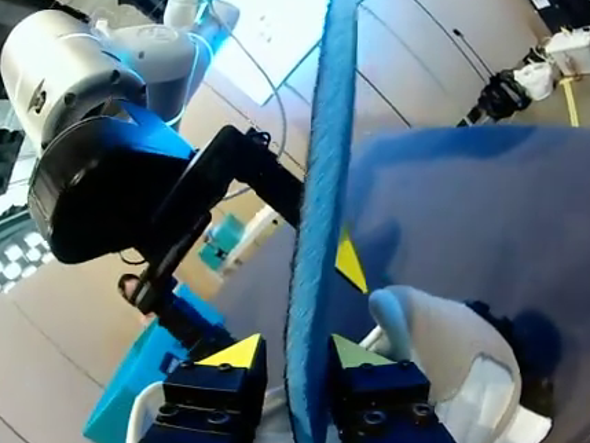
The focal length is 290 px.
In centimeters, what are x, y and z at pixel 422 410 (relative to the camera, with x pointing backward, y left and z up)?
(-6.2, -3.5, -5.2)

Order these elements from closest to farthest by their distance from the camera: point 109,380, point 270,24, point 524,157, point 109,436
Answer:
point 524,157
point 109,436
point 270,24
point 109,380

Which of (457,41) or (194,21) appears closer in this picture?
(194,21)

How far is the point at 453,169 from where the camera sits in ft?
1.154

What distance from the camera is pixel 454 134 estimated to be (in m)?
0.413

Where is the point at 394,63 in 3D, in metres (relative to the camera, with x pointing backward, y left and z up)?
(-1.797, -0.712, 1.142)

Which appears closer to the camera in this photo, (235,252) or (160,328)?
(160,328)

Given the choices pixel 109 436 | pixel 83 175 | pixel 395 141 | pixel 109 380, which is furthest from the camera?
pixel 109 380

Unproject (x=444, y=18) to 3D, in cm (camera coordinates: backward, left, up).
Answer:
(-161.2, -114.6, 156.8)

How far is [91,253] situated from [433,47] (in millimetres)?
2379

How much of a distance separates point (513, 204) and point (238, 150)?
248mm

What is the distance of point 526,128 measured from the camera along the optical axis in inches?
10.26

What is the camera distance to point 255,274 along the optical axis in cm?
76.8

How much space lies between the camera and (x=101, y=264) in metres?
2.195

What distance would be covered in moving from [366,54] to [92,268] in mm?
2818

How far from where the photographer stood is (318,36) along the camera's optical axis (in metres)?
1.324

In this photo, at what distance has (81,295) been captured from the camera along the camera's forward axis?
1.867 metres

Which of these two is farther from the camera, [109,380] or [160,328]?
[109,380]

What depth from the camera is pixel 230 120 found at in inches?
80.57

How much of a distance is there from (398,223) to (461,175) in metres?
0.110

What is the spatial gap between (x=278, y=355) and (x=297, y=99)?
6.018 ft

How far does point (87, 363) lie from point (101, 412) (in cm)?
179.1

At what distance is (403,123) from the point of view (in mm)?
1952
